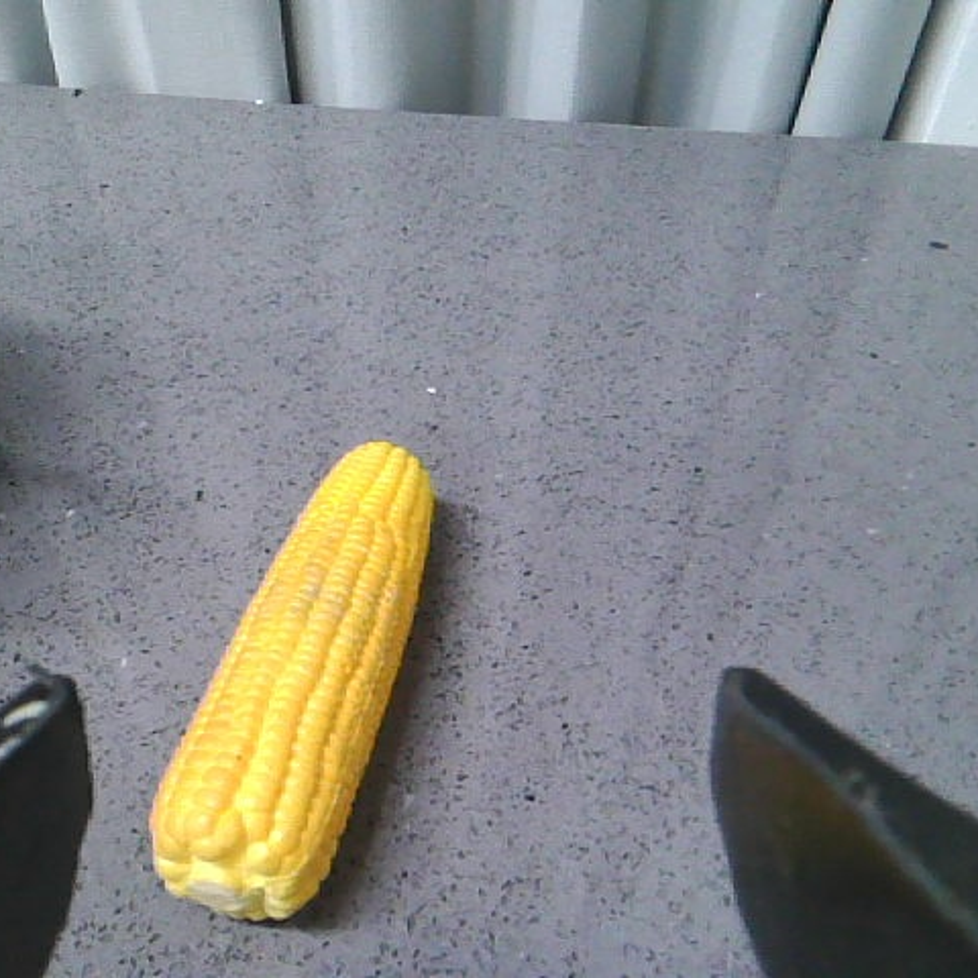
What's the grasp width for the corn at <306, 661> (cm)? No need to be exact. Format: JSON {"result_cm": 5}
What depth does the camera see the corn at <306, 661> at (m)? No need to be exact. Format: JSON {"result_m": 0.27}
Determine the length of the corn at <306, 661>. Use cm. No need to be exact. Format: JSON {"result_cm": 15}
